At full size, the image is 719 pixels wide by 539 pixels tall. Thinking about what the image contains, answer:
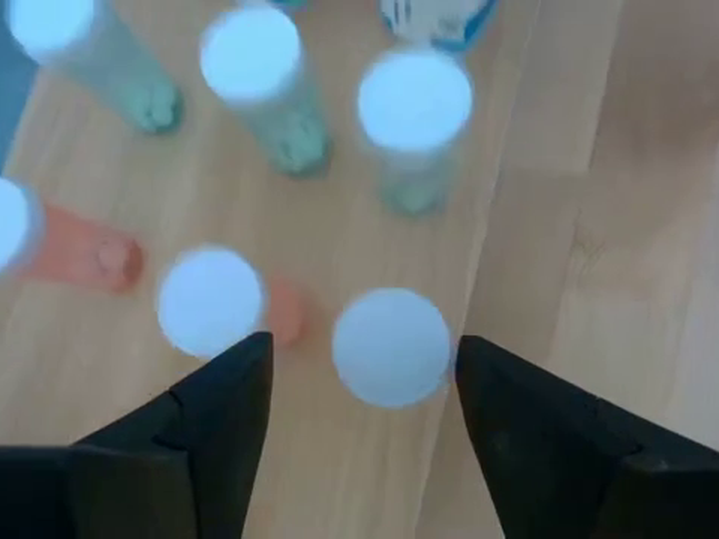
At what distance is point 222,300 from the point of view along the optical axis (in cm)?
11.1

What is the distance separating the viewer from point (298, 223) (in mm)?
176

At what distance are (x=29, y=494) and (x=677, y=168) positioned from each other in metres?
0.244

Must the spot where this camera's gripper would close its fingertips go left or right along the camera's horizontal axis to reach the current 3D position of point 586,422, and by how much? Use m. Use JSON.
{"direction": "right", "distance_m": 0.028}

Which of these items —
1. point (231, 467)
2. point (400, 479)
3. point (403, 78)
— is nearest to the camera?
point (231, 467)

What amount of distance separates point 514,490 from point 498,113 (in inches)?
5.27

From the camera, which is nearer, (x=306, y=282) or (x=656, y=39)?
(x=306, y=282)

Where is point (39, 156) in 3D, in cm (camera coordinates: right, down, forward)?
(-13.2, -4.7, 19.0)

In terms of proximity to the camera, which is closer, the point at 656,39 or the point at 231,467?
the point at 231,467

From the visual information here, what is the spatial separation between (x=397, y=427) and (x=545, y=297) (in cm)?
8.9

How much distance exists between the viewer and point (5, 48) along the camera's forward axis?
4.242 feet

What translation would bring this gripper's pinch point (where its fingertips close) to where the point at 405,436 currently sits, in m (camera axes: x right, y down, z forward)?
(0.013, 0.035, 0.053)

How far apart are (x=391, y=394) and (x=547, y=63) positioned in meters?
0.185

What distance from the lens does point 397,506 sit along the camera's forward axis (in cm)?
15.9

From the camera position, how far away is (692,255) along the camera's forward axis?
0.674 ft

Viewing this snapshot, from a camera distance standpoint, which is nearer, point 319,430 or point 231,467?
point 231,467

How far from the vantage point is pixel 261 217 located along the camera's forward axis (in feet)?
0.583

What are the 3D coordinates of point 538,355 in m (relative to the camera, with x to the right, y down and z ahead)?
(0.073, 0.036, 0.205)

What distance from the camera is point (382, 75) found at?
0.378ft

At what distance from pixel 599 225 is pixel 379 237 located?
0.332 ft

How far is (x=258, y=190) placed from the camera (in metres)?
0.179

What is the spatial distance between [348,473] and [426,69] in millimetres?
126

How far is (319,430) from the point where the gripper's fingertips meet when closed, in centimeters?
6.7

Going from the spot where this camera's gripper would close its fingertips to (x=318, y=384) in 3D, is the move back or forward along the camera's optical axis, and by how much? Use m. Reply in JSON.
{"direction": "forward", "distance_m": 0.058}

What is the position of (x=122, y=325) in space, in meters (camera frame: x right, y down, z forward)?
(-0.090, 0.021, 0.177)

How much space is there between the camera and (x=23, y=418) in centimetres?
17.5

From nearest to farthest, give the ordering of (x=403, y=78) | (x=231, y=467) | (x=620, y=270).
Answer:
(x=231, y=467) → (x=403, y=78) → (x=620, y=270)
